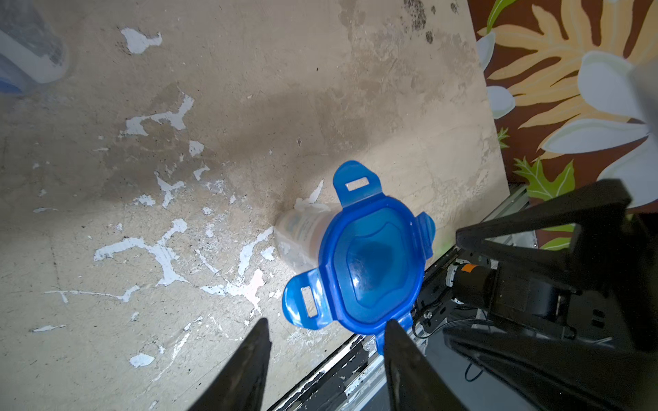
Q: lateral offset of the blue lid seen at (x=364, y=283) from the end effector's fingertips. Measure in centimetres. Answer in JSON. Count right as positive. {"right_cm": 2.4}
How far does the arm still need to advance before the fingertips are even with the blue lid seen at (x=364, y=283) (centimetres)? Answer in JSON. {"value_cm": 4.8}
